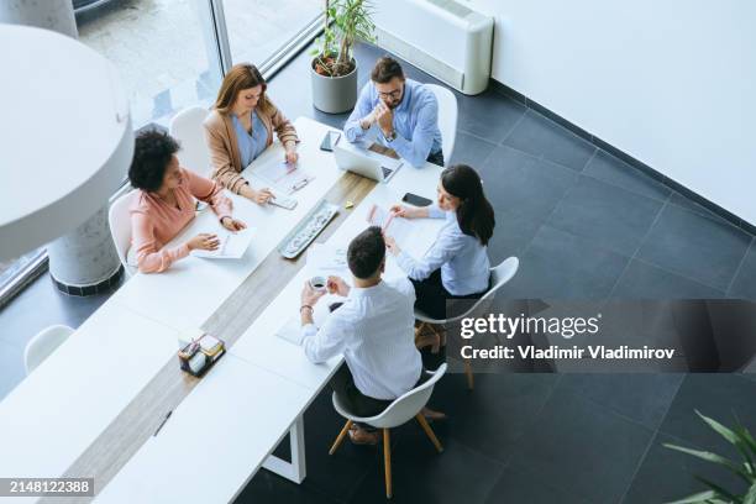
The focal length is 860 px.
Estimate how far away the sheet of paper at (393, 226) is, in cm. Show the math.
Opposite edges: (367, 213), (411, 234)
Actual size across the line of sight ≈ 24.7 cm
Apparent size = √((411 - 367)² + (234 - 213)²) = 49 px
Distance from the camera = focal length · actual size / apparent size = 860 · 24.7 / 49 = 433.5 cm
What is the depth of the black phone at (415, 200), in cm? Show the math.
Opposite edges: (403, 196), (431, 204)
Actual size across the line of sight ≈ 15.4 cm
Apparent size = √((431 - 403)² + (204 - 196)²) = 29 px
Distance from the camera = focal length · actual size / apparent size = 860 · 15.4 / 29 = 456.7 cm
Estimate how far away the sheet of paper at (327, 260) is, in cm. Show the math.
Opposite edges: (305, 260), (346, 260)
Actual size across the line of sight ≈ 19.6 cm
Apparent size = 346 - 305 = 41 px
Distance from the camera = focal length · actual size / apparent size = 860 · 19.6 / 41 = 411.1 cm
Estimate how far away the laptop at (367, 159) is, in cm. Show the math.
Opposite edges: (333, 150), (395, 172)
Actual size across the line of sight ≈ 35.3 cm
Apparent size = √((395 - 333)² + (172 - 150)²) = 66 px
Distance from the camera = focal length · actual size / apparent size = 860 · 35.3 / 66 = 460.0 cm
